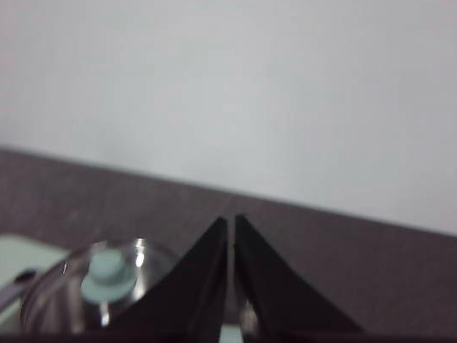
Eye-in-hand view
**Question:** Advance the TCP 9cm along its approach direction: would it remain short of the lid at x=102, y=288?
[A] No
[B] Yes
**Answer:** B

**Question:** Which side of the fingers is the lid at x=102, y=288 on, and how far over?
[A] 11.3cm left
[B] 11.3cm right
**Answer:** A

**Question:** Camera frame question: should the TCP go up or down to point at the lid at x=102, y=288?
[A] down
[B] up
**Answer:** A

